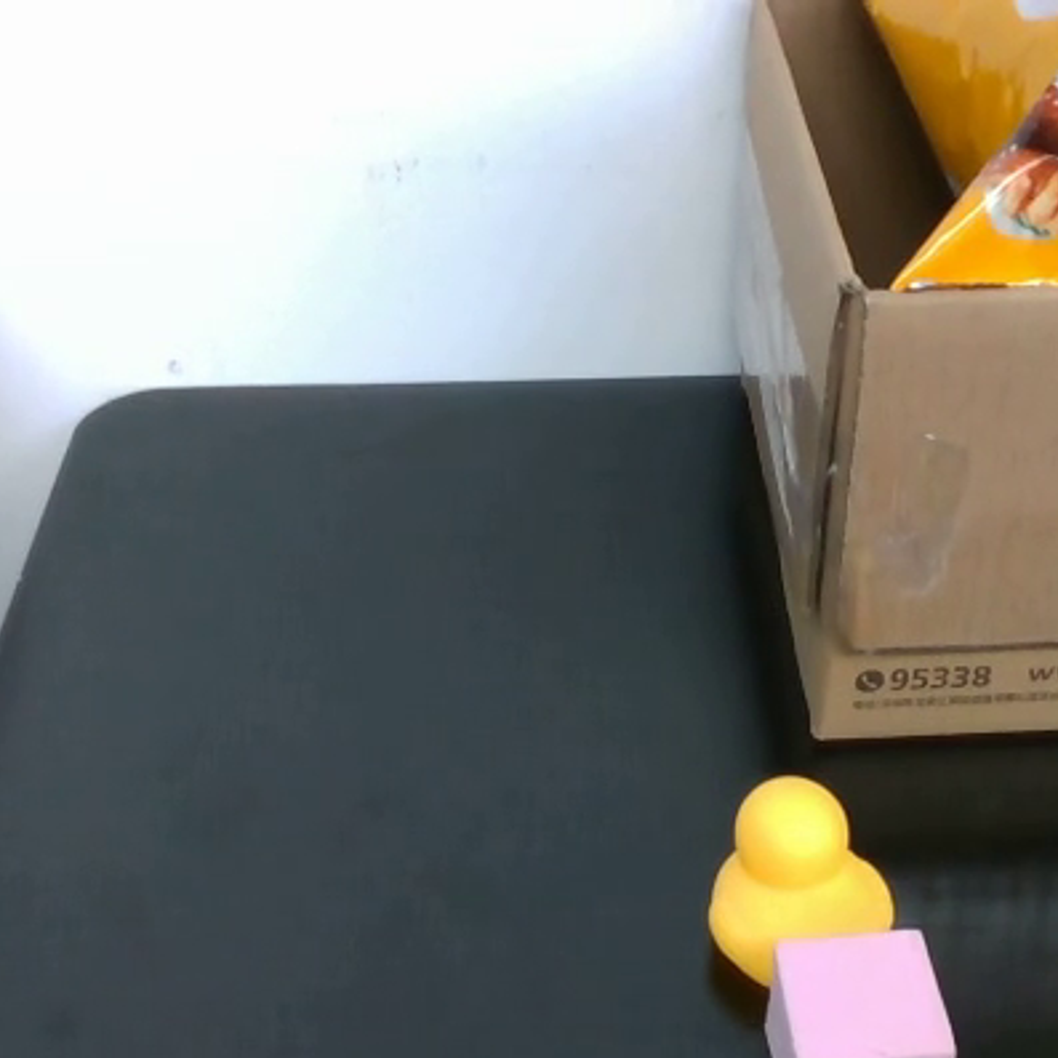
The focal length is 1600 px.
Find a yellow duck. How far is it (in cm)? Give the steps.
Pixel: (795, 880)
Endpoints: (710, 913), (848, 844)
Apparent span = √((848 - 710)² + (913 - 844)²) = 154 px
Real span ≈ 4.0 cm
Distance from the camera = focal length × real span / apparent span = 1600 × 4.0 / 154 = 41.6 cm
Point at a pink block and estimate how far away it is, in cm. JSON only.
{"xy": [859, 1027], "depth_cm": 36.1}
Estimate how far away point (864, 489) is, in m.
0.41
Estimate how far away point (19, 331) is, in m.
0.60
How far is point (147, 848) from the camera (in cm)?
44.1
